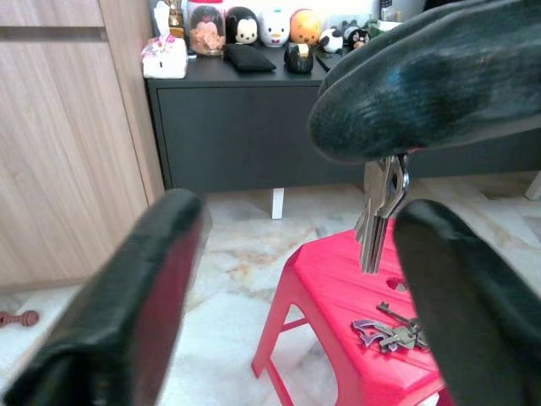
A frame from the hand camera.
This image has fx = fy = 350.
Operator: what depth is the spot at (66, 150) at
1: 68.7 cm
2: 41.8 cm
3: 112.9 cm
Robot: 1: 68.7 cm
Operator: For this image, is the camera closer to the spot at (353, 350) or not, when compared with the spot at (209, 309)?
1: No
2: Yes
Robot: 2: Yes
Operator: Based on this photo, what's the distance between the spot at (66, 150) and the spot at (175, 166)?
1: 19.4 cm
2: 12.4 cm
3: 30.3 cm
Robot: 3: 30.3 cm
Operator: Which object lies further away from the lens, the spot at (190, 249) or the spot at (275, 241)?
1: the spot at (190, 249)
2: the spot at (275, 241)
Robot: 2: the spot at (275, 241)
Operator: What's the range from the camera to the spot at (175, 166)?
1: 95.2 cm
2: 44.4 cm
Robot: 1: 95.2 cm
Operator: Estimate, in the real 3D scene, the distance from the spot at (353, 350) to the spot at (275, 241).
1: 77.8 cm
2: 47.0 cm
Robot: 1: 77.8 cm
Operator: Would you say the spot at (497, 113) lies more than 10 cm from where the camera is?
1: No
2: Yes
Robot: 1: No
